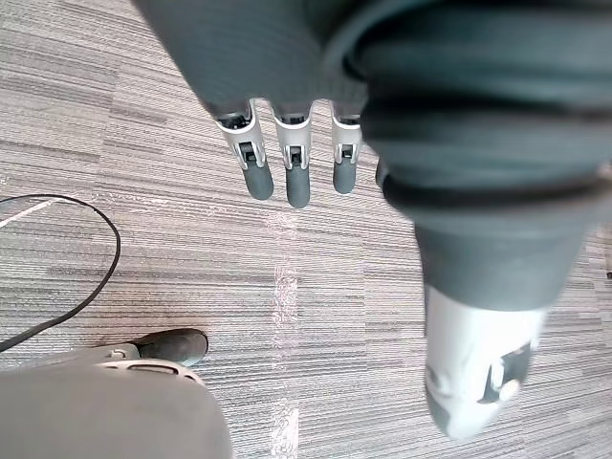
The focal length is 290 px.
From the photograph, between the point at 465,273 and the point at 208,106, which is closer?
the point at 465,273

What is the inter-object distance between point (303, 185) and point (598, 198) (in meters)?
0.132

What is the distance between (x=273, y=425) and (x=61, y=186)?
22.44 inches

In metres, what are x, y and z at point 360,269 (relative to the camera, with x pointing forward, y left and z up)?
(0.677, -0.110, -0.074)

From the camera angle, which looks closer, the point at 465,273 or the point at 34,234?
the point at 465,273

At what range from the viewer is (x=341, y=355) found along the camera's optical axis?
0.618 m

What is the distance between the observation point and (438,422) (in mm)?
88

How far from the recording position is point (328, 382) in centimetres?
59.7

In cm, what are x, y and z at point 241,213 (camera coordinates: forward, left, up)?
(59.7, 15.2, 5.0)

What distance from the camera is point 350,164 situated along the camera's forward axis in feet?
0.553

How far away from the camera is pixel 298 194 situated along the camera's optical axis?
6.54 inches

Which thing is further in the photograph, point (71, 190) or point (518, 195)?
point (71, 190)

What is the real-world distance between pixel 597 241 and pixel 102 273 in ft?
5.371

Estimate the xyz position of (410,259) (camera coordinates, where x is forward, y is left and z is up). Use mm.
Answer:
(742, -248, -56)

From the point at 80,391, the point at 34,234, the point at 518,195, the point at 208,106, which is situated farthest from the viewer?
the point at 34,234

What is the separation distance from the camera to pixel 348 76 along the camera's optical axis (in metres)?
0.067

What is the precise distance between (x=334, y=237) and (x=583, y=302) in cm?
100.9

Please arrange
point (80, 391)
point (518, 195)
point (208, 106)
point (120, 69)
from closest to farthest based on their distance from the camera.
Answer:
point (518, 195)
point (208, 106)
point (80, 391)
point (120, 69)

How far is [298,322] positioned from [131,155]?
1.502 ft

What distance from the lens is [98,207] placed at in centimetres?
50.8

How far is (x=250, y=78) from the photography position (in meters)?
0.076

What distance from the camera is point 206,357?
524 millimetres
